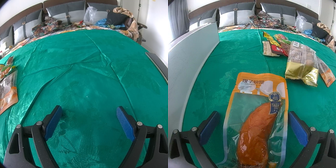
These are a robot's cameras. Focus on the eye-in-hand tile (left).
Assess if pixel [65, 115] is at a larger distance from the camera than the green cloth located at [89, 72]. No
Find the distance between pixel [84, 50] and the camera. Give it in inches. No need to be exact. Around 9 in.
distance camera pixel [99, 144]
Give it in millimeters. About 84 mm.
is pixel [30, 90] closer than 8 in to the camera Yes
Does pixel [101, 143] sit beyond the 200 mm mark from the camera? No
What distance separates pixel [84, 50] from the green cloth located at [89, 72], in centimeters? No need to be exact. About 10 cm apart.
